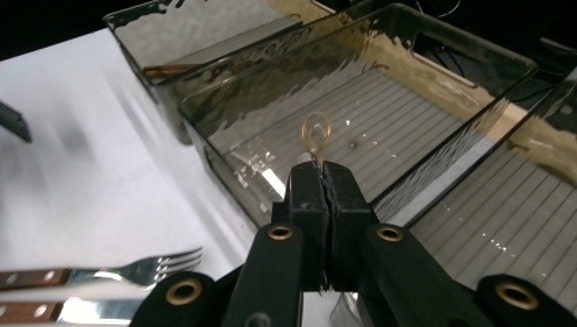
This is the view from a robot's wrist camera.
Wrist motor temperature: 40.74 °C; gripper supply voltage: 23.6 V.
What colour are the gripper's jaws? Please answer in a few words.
Black.
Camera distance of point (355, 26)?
30.2 cm
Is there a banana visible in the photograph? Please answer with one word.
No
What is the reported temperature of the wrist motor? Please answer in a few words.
40.74 °C.
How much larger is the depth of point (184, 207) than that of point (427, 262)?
19.7 cm
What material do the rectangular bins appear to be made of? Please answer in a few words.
Transparent, tinted plastic.
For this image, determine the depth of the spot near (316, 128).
30.8 cm
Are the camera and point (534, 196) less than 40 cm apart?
yep
